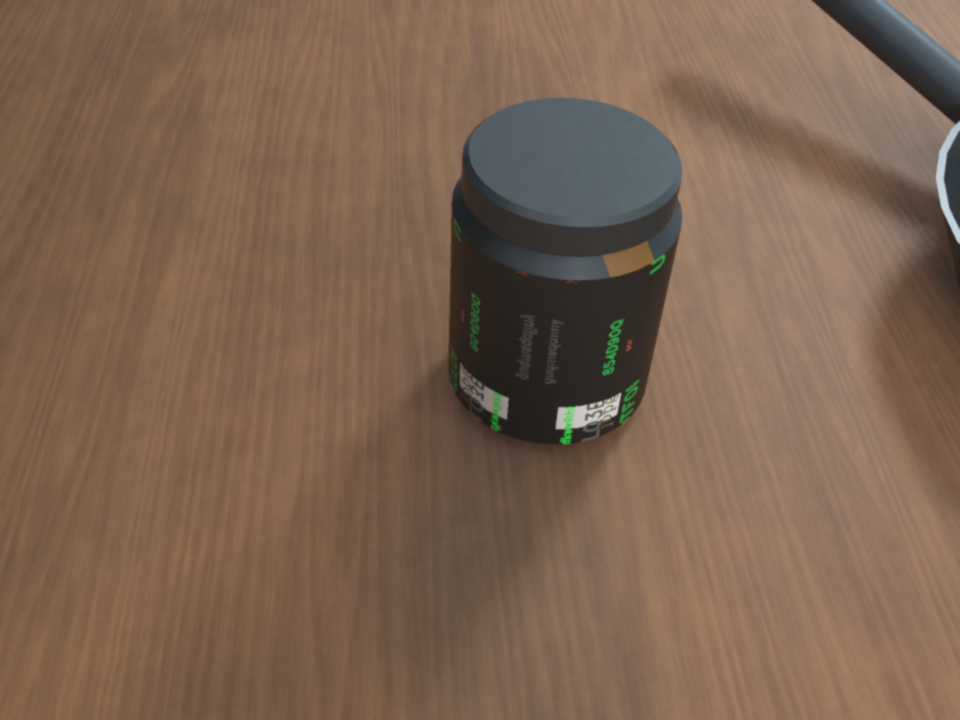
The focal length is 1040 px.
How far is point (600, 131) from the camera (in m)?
0.338
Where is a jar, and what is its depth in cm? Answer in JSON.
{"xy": [560, 266], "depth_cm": 31.6}
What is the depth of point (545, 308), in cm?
32.6
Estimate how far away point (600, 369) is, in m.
0.347
